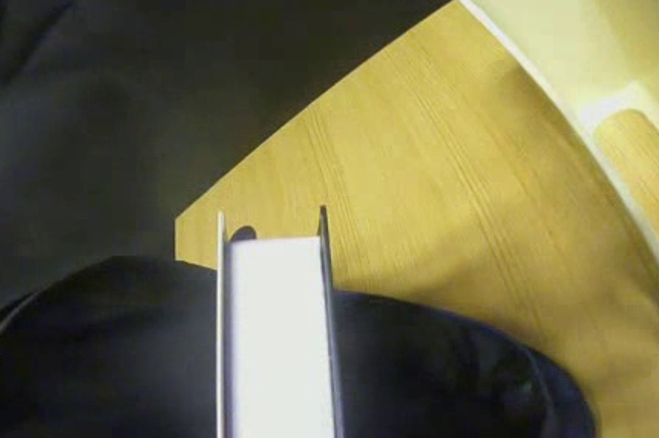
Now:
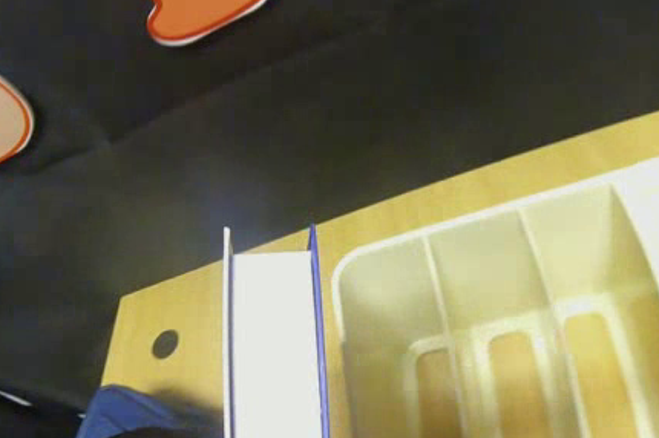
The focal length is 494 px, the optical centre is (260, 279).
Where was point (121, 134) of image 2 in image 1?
out of view
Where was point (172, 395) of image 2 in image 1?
hidden
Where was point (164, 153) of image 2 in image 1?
out of view
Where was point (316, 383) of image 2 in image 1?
moved
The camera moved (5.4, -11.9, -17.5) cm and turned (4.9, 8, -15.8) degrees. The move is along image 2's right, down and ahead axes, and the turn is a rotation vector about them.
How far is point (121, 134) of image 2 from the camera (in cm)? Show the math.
Match in image 1: out of view, so can't triangulate
Depth ≈ 51.6 cm
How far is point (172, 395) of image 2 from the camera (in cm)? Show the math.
Match in image 1: hidden, so can't triangulate
Depth ≈ 70.2 cm
